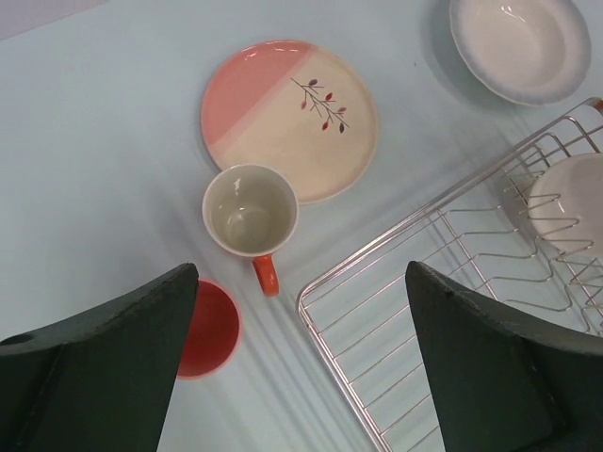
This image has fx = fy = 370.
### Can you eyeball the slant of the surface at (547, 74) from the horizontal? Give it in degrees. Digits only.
41

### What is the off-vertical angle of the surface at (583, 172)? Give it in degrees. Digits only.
15

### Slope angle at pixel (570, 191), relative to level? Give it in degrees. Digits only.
56

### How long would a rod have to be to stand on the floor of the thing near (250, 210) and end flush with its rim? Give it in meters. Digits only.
0.096

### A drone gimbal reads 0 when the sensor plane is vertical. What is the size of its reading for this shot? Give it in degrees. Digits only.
76

